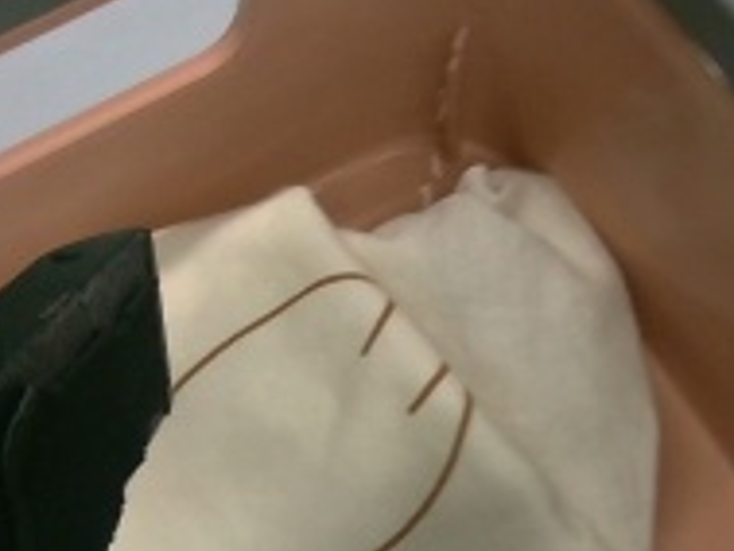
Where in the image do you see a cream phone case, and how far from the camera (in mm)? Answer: can't see any cream phone case
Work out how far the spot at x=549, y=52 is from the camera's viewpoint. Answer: ~164 mm
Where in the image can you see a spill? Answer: not found
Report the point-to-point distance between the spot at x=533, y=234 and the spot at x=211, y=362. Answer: ~66 mm
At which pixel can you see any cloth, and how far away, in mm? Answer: x=401, y=498, 147 mm
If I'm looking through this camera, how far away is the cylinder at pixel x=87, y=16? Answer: not in view
